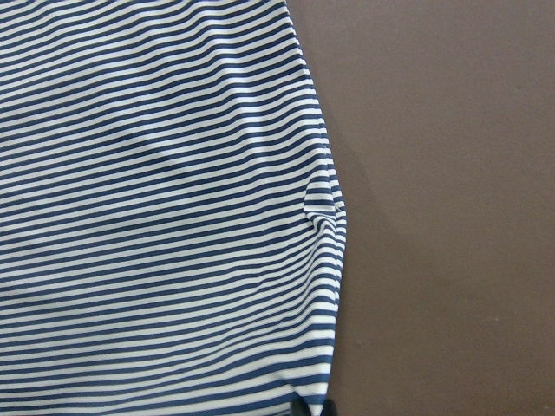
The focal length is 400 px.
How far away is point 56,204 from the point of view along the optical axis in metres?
0.263

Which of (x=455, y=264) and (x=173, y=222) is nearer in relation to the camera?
(x=455, y=264)

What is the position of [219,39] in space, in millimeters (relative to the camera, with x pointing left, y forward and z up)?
(37, 250, 104)

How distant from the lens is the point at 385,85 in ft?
0.761

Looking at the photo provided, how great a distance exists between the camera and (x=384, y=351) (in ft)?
0.757

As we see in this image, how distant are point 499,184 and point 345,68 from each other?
0.109 metres

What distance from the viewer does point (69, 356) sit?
0.248 meters

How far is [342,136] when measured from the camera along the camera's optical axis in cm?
23.6

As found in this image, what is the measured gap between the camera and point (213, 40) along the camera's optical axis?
250 millimetres

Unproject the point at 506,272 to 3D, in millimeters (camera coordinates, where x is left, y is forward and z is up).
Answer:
(-126, 221, -36)

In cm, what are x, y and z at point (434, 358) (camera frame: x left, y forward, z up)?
(-8.8, 22.7, -8.6)

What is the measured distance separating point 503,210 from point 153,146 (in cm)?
20.9

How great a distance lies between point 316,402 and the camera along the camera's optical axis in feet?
0.518

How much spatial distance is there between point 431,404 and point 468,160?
13.9cm

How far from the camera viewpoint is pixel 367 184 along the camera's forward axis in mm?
233

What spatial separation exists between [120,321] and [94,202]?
7.8 centimetres

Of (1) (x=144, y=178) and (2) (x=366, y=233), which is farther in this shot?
(1) (x=144, y=178)

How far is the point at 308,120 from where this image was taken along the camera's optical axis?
0.769 feet

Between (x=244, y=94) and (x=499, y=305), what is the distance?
0.190 meters

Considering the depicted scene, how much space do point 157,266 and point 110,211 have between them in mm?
47
